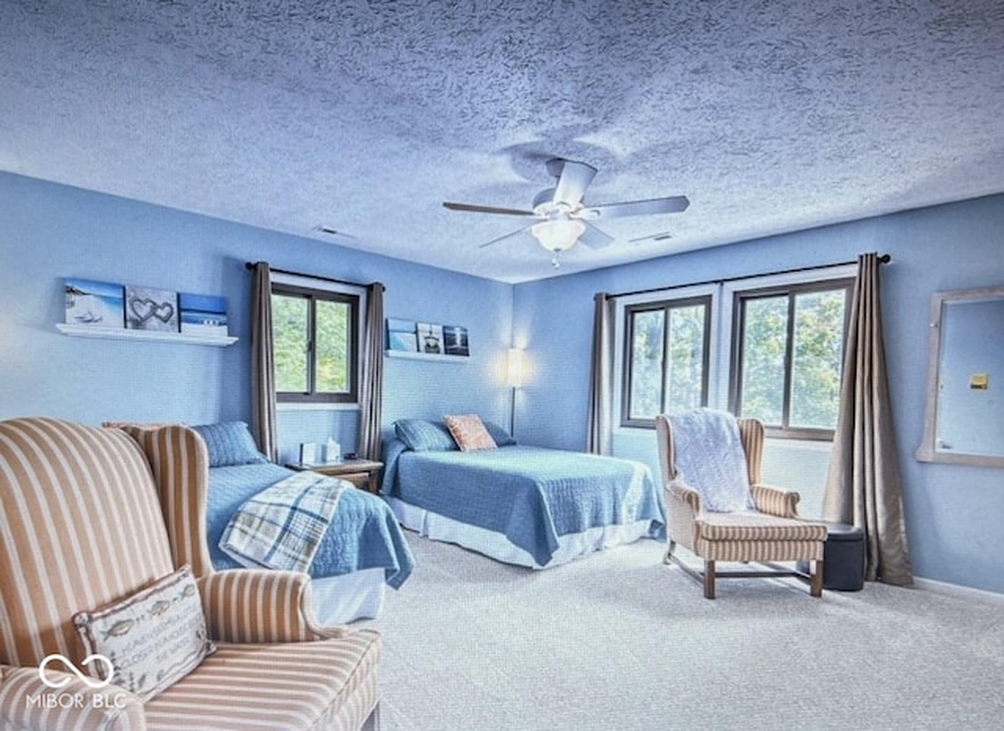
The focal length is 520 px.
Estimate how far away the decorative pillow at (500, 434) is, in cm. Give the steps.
Endpoints: (486, 421), (510, 446)
Physical size ~ 35.4 cm
Apparent size = sqrt((510 - 486)**2 + (446 - 421)**2) = 35 px
Distance from the camera = focal length * physical size / apparent size = 520 * 35.4 / 35 = 525.9 cm
